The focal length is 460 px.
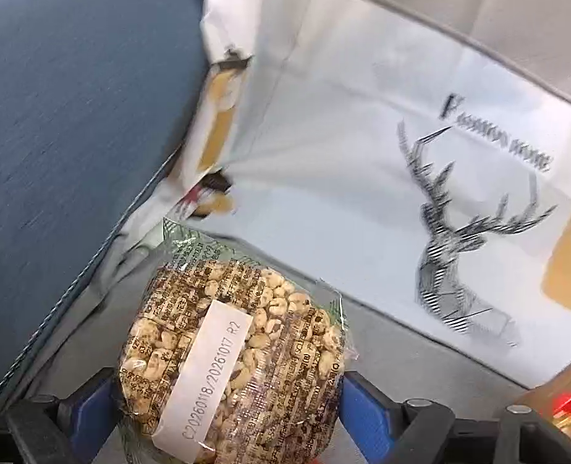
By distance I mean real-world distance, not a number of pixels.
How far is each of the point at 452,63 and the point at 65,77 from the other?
35.8 cm

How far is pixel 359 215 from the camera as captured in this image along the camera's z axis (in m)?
0.445

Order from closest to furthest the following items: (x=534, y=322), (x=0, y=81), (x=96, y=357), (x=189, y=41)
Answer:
1. (x=0, y=81)
2. (x=96, y=357)
3. (x=189, y=41)
4. (x=534, y=322)

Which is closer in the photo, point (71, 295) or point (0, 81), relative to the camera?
point (0, 81)

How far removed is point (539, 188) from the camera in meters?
0.434

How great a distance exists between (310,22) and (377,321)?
0.937 feet

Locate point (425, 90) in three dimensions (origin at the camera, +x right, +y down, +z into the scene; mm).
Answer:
(142, -142, 432)

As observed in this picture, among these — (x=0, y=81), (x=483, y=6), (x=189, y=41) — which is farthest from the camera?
(x=483, y=6)

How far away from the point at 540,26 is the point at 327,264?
33.3 centimetres

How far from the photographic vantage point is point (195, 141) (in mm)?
356

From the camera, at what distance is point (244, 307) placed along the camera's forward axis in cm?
15.0

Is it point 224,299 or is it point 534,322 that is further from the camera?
point 534,322

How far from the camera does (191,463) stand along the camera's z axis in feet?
0.410

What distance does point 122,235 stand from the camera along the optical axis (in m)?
0.324

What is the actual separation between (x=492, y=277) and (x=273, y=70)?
1.007 ft

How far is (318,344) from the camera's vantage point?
0.148m

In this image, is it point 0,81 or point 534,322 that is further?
point 534,322

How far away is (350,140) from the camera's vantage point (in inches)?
17.39

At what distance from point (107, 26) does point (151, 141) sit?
87mm

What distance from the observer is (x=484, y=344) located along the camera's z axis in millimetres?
389

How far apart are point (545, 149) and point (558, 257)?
0.120 m

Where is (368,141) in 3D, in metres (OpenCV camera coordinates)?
(0.082, -0.089, 0.440)

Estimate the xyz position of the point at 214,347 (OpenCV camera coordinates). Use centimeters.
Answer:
(-2.2, 3.6, 14.1)
